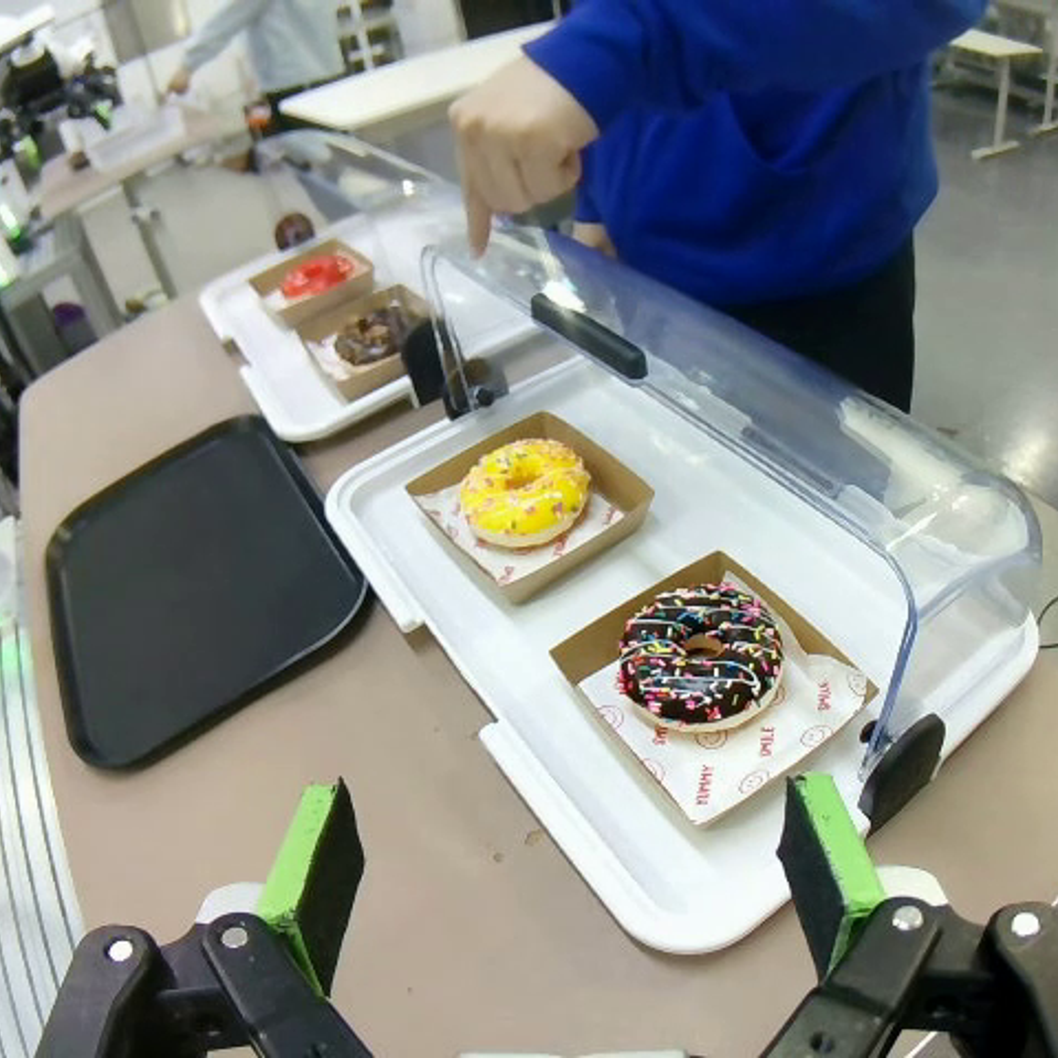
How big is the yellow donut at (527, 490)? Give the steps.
Actual size ~ 9.0 cm
Edge pixels: (467, 522), (582, 465)
Apparent size = sqrt((582 - 467)**2 + (522 - 465)**2) = 128 px
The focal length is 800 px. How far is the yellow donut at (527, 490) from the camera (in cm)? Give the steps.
Distance = focal length * actual size / apparent size = 800 * 9.0 / 128 = 56.2 cm
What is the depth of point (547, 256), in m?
0.50
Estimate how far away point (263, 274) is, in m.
0.91
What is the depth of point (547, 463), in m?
0.57
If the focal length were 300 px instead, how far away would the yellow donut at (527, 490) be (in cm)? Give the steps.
Distance = focal length * actual size / apparent size = 300 * 9.0 / 128 = 21.1 cm
